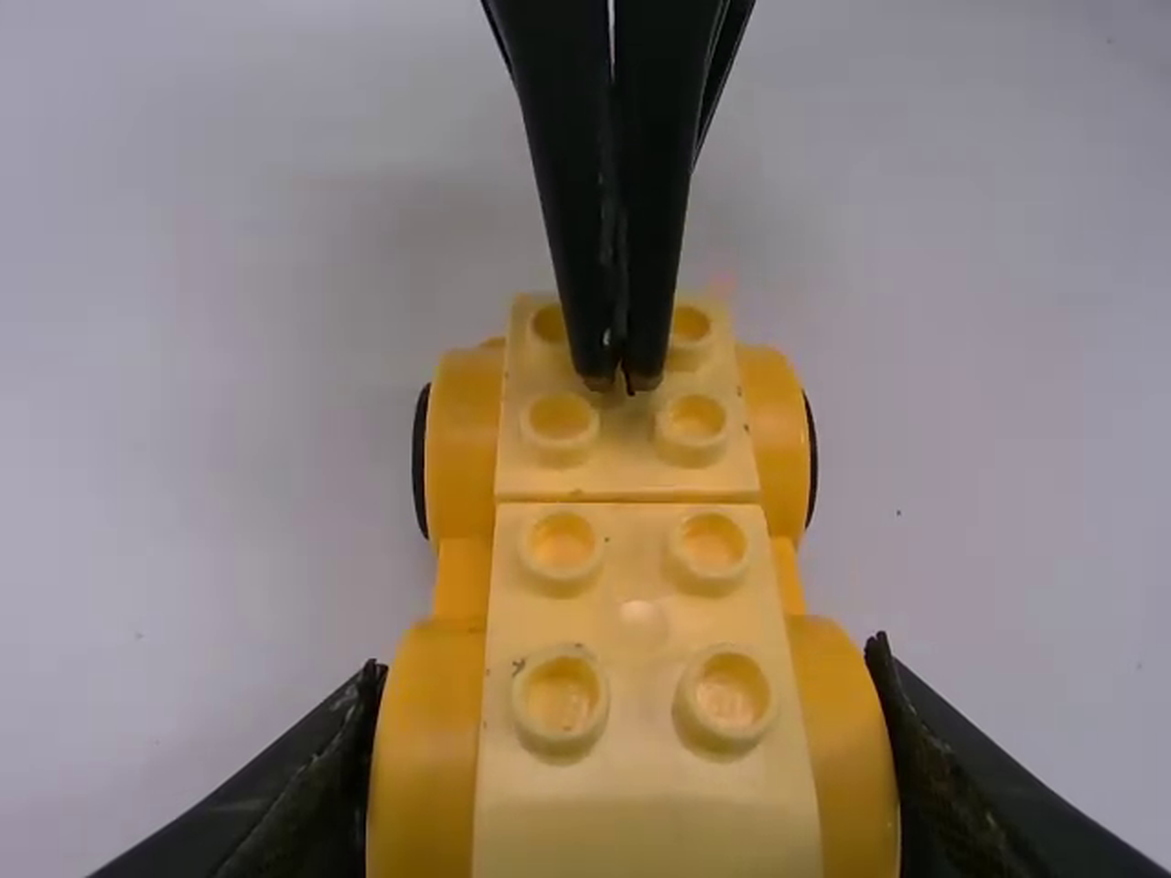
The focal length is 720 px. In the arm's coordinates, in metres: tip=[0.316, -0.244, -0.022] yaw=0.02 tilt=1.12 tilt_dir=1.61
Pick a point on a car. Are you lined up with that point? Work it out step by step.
Car: at (639, 606)
Where the gripper would land, going straight down: (604, 705)
Offset right in the image ≈ 0.005 m
Offset up in the image ≈ 0.002 m
Image right, in the arm's axes = (cos(yaw), sin(yaw)) = (cos(0.02), sin(0.02)) = (1.000, 0.020)
Image up, in the arm's axes = (-sin(yaw), cos(yaw)) = (-0.020, 1.000)
Move = offset right × image right + offset up × image up = 0.005 × (1.000, 0.020) + 0.002 × (-0.020, 1.000) = (0.005, 0.002) m
New position = tip + move = (0.316, -0.244) + (0.005, 0.002) = (0.321, -0.242) m
Distance to move = √(0.005² + 0.002²) = 0.005 m
Lined up (within 0.02 m)? 0.005 < 0.02, so yes
